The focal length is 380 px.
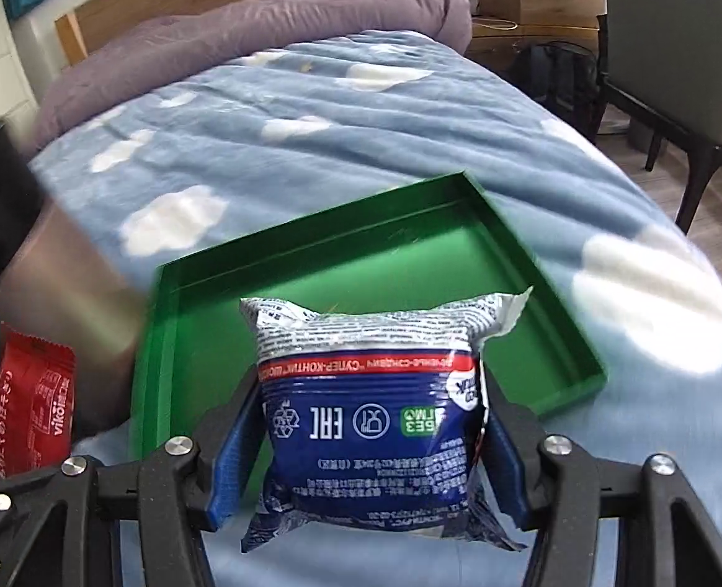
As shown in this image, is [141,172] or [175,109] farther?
[175,109]

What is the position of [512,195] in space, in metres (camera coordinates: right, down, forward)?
(0.142, -0.091, 0.331)

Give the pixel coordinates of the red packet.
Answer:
(35, 408)

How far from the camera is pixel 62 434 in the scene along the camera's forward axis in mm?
99

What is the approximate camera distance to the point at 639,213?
0.289m

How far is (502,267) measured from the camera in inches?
11.14

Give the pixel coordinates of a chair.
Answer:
(683, 61)

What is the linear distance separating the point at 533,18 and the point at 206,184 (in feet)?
4.866

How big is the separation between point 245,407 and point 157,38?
147.6 centimetres

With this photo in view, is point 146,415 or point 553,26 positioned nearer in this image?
point 146,415

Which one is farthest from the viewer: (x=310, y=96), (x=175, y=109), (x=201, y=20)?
(x=201, y=20)

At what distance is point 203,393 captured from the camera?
0.861 ft

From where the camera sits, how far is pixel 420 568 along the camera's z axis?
0.531 feet

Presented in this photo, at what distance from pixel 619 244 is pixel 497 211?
0.376ft

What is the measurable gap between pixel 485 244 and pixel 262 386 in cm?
25.0

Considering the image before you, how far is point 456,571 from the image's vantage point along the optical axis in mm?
157

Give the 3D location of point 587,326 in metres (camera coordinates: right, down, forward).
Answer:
(0.156, 0.025, 0.232)

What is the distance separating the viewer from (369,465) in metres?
0.076

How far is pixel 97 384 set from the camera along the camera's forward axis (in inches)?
9.18
